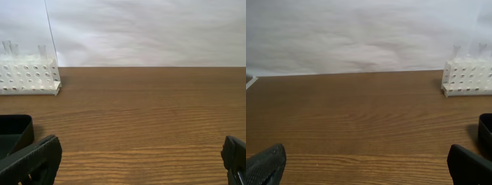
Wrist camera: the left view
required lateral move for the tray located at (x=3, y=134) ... left
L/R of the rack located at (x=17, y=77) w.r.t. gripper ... left
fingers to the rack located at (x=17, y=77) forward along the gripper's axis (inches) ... 11.7
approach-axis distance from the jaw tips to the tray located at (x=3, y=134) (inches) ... 6.6
